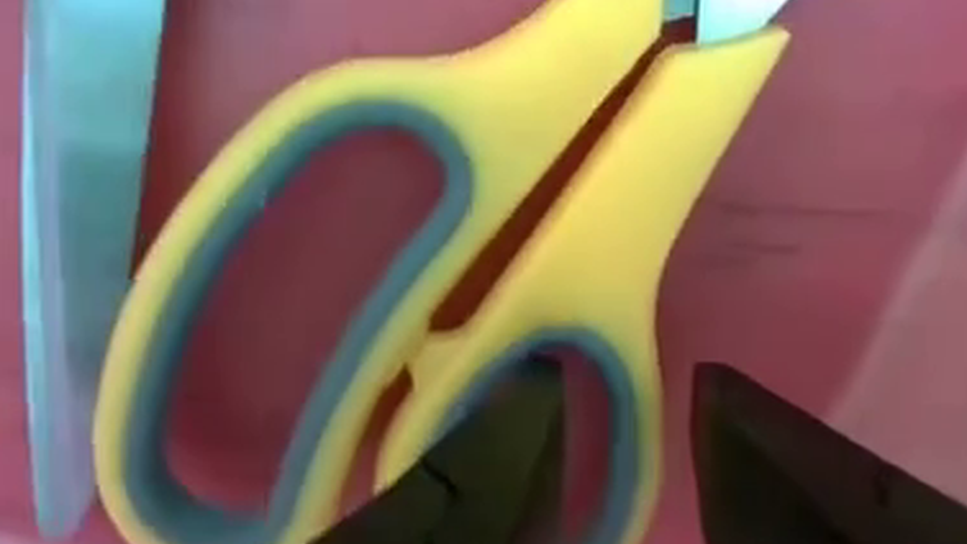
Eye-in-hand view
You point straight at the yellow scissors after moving 1.7 centimetres left and 3.8 centimetres up.
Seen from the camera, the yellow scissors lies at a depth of 9.5 centimetres.
